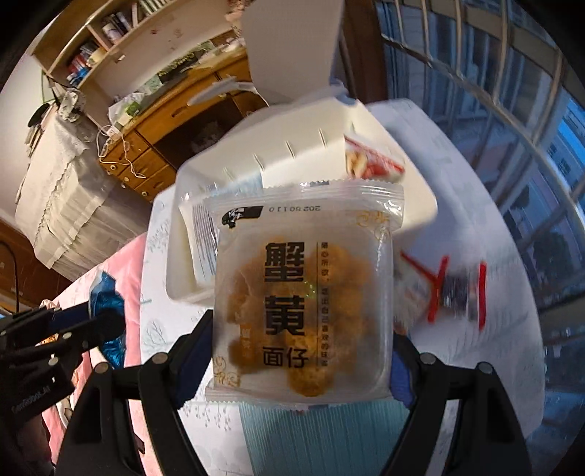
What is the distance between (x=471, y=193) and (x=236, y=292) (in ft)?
1.128

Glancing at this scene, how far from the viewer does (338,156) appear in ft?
1.147

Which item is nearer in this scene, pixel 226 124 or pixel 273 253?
pixel 273 253

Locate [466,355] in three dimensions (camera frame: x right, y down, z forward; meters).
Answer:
(0.205, 0.123, 0.183)

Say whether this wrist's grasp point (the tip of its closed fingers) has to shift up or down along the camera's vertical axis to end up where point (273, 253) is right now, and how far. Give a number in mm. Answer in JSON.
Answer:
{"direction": "up", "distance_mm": 36}

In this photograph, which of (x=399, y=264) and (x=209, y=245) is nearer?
(x=399, y=264)

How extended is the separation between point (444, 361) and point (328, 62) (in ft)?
2.222

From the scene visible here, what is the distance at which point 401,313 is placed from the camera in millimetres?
219

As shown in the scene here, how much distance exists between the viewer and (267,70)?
616mm

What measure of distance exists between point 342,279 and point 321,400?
0.175 feet

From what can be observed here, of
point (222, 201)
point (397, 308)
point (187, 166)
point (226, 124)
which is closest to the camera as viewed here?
point (222, 201)

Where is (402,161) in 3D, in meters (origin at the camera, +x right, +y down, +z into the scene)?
(0.123, -0.100, 0.214)

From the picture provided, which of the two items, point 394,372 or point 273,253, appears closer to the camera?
point 394,372

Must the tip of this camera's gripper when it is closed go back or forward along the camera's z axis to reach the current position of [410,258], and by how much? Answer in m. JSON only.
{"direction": "forward", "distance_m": 0.114}

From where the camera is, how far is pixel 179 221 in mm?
301

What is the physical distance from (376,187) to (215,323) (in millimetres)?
103

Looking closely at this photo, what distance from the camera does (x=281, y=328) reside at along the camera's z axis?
9.0 centimetres

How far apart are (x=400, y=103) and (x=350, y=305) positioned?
474 millimetres

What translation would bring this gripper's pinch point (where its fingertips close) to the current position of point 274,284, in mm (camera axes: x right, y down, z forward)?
(-9, -22, -34)

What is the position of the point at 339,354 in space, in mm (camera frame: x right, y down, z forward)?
(19, 42, 83)

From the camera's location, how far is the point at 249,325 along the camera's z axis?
0.094 meters

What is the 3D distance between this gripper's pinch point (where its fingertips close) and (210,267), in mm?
180

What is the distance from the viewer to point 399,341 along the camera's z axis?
0.272ft

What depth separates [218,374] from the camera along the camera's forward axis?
0.297ft

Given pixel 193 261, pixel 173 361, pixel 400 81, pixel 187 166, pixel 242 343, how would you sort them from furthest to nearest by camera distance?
pixel 400 81, pixel 187 166, pixel 193 261, pixel 242 343, pixel 173 361

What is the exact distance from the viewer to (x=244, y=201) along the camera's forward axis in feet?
0.373

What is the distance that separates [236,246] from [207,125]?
161.5cm
